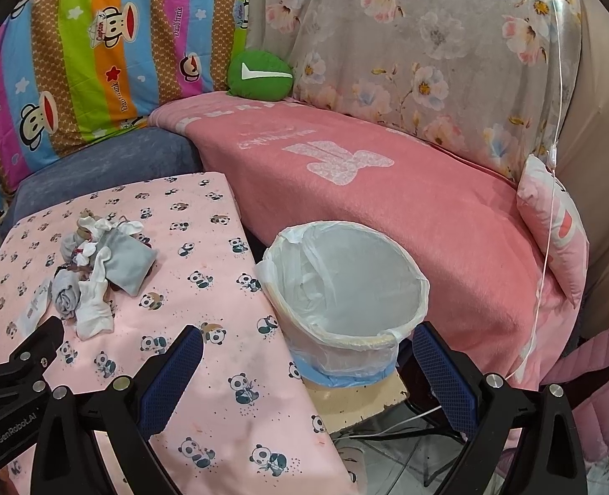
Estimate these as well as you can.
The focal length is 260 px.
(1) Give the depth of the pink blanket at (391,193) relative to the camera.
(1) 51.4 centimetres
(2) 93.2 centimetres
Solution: (1)
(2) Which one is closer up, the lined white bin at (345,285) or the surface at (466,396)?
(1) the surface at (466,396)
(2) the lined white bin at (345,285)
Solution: (1)
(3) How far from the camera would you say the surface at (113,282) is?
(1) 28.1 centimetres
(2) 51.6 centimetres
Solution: (1)
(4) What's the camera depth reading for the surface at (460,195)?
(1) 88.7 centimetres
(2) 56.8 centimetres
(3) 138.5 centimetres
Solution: (2)
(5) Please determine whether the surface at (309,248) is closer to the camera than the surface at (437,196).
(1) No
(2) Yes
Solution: (2)
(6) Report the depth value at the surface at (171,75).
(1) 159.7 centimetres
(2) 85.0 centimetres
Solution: (2)
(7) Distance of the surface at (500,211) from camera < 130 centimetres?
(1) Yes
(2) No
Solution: (1)
